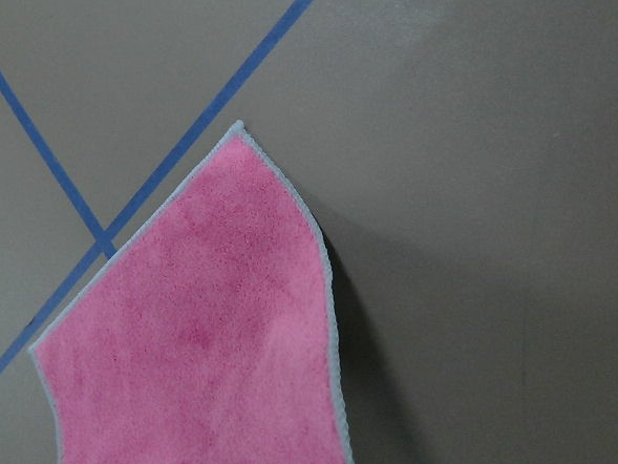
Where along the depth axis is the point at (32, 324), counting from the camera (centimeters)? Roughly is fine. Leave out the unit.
37
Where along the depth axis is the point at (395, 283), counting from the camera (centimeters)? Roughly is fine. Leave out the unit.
26
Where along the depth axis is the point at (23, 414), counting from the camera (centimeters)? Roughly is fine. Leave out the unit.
37
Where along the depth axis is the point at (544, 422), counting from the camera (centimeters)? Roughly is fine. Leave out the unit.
22
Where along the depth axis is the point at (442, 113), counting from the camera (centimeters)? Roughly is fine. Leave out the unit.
25
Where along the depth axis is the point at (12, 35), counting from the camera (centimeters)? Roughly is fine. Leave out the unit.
42
